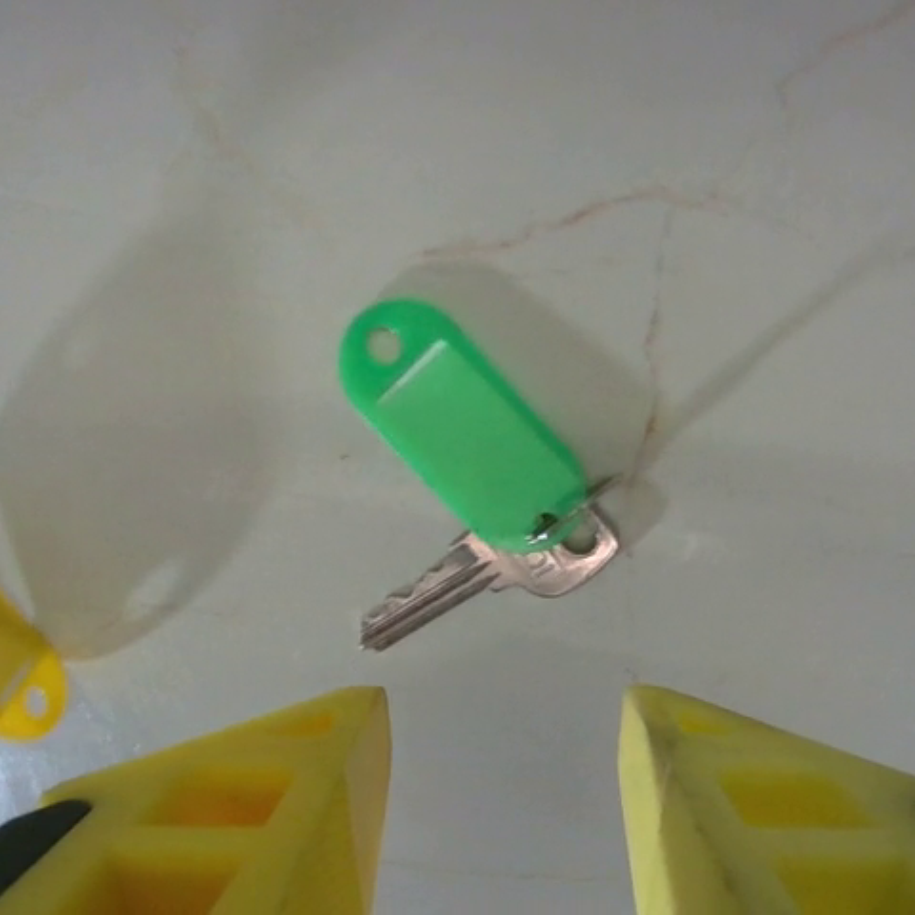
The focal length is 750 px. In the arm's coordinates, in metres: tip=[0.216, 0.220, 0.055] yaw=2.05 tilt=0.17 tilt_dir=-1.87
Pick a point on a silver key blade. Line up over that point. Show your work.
Silver key blade: pixel (467, 570)
Where the gripper would land: (533, 573)
Gap right in the image ~ -0.012 m
Gap up in the image ~ -0.001 m
Image right, in the arm's axes = (cos(yaw), sin(yaw)) = (cos(2.05), sin(2.05)) = (-0.461, 0.887)
Image up, in the arm's axes = (-sin(yaw), cos(yaw)) = (-0.887, -0.461)
Move = gap right * image right + gap up * image up = -0.012 * (-0.461, 0.887) + (-0.001) * (-0.887, -0.461) = (0.006, -0.010) m
Goal = tip + move = (0.216, 0.220) + (0.006, -0.010) = (0.222, 0.210) m
Length of the move = sqrt(0.006**2 + (-0.010)**2) = 0.012 m
Lined up before the move (within 0.02 m)? 0.012 < 0.02, so yes
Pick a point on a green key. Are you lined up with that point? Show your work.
Green key: pixel (416, 376)
Where the gripper would land: (533, 573)
Gap right in the image ~ -0.019 m
Gap up in the image ~ 0.035 m
Image right, in the arm's axes = (cos(yaw), sin(yaw)) = (cos(2.05), sin(2.05)) = (-0.461, 0.887)
Image up, in the arm's axes = (-sin(yaw), cos(yaw)) = (-0.887, -0.461)
Move = gap right * image right + gap up * image up = -0.019 * (-0.461, 0.887) + 0.035 * (-0.887, -0.461) = (-0.022, -0.033) m
Goal = tip + move = (0.216, 0.220) + (-0.022, -0.033) = (0.194, 0.187) m
Length of the move = sqrt((-0.022)**2 + (-0.033)**2) = 0.040 m
Lined up (within 0.02 m)? 0.040 >= 0.02, so no
